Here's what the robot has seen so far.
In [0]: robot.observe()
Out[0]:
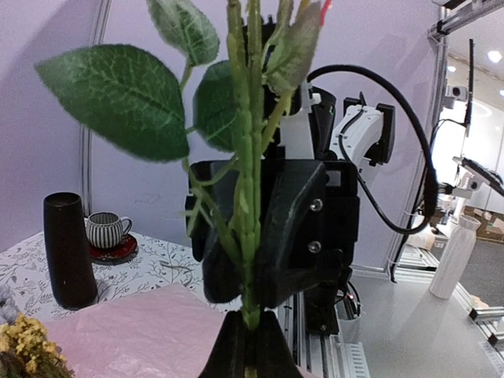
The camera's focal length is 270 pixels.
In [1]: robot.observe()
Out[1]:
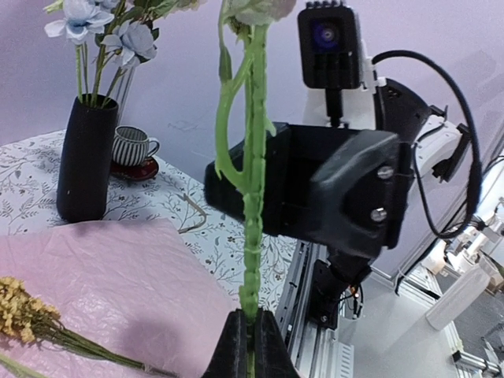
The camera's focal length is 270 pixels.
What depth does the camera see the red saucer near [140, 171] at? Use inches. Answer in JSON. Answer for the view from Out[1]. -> {"result_in": 23.7}
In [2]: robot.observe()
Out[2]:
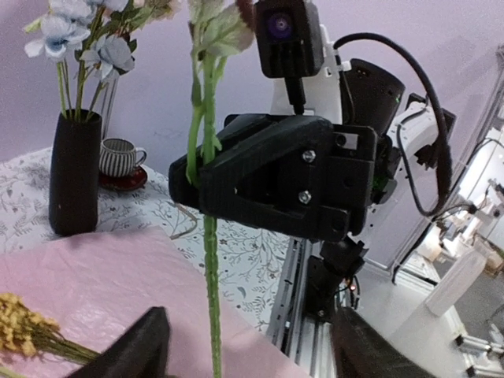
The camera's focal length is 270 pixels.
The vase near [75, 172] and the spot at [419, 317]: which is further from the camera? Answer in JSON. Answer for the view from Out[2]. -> {"result": "spot at [419, 317]"}
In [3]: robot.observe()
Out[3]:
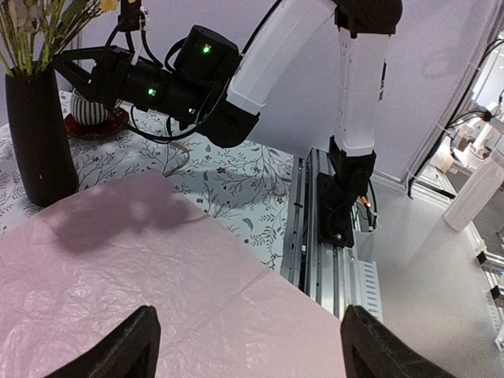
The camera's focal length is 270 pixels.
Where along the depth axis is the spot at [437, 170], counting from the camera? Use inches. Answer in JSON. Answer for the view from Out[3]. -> {"result_in": 32.7}
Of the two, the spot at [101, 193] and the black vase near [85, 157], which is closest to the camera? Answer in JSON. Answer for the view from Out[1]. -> {"result": "black vase near [85, 157]"}
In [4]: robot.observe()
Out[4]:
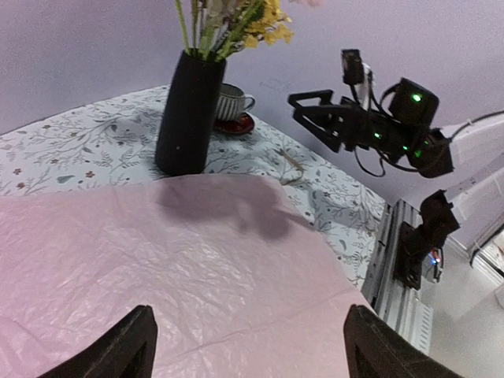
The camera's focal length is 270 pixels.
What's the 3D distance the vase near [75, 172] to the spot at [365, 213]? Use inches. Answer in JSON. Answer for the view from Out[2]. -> {"result_in": 15.6}
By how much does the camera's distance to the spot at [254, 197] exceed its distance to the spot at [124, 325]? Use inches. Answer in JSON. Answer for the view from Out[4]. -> {"result_in": 16.1}
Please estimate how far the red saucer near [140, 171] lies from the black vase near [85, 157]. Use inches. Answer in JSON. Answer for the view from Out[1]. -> {"result_in": 9.9}
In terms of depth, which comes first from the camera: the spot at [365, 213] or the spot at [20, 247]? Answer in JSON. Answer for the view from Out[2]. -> {"result": "spot at [365, 213]"}
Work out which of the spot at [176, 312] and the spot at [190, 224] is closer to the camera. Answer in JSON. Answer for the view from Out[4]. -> {"result": "spot at [176, 312]"}
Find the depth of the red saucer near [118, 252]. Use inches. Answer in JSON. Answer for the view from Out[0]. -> {"result_in": 24.0}
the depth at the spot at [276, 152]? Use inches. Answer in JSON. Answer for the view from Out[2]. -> {"result_in": 4.4}
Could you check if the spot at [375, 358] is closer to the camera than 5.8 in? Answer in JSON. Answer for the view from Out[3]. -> {"result": true}
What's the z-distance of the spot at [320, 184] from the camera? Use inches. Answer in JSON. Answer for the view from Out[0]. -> {"result_in": 4.9}
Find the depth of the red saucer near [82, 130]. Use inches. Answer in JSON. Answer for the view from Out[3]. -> {"result_in": 19.4}
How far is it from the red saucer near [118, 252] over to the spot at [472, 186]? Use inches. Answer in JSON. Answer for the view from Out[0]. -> {"result_in": 40.5}
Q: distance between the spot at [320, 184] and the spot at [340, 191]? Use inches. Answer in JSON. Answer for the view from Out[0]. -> {"result_in": 1.1}
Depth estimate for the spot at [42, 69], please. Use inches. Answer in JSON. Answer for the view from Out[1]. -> {"result_in": 17.7}
